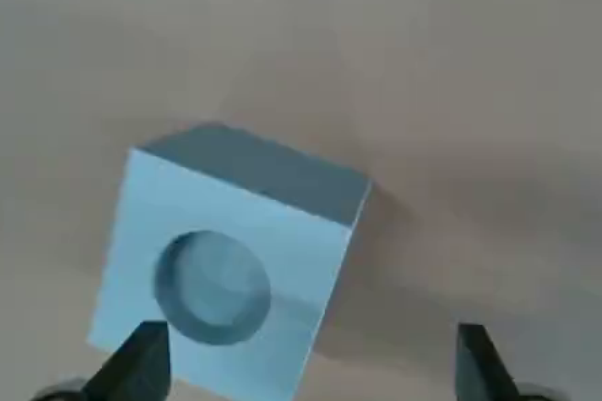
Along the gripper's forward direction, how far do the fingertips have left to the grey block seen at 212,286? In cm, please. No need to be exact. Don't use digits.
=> Seven centimetres
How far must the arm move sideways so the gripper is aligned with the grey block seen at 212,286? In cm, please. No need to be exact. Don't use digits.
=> Left: five centimetres
